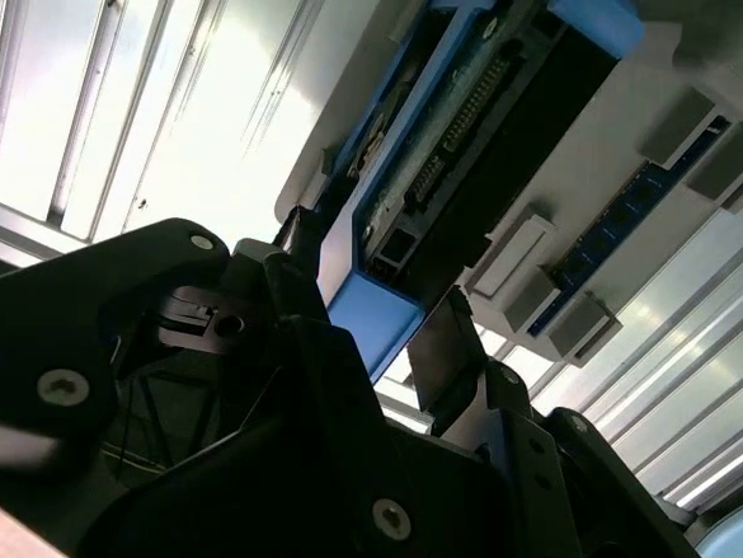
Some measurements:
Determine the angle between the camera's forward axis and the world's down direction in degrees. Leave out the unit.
28
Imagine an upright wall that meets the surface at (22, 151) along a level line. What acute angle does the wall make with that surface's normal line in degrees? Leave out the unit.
0
